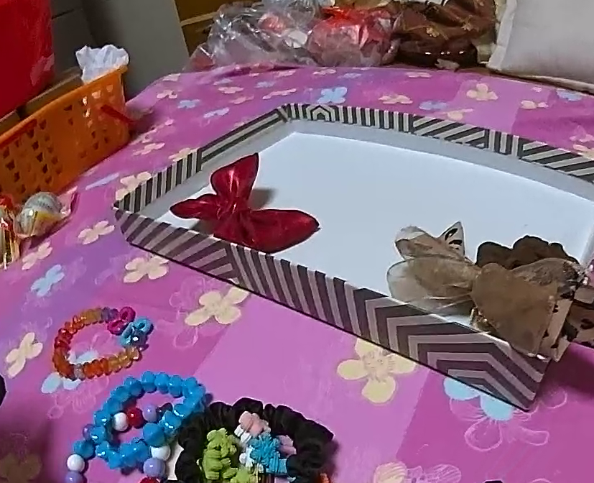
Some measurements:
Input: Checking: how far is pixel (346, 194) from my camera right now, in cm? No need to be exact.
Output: approx. 35 cm
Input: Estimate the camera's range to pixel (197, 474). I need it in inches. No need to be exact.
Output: approx. 6 in
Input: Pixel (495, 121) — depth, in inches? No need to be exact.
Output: approx. 17 in
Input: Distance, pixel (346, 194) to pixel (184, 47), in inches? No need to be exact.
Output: approx. 54 in
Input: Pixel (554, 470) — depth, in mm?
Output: approx. 141 mm
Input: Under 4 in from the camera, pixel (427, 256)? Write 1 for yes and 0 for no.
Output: 0
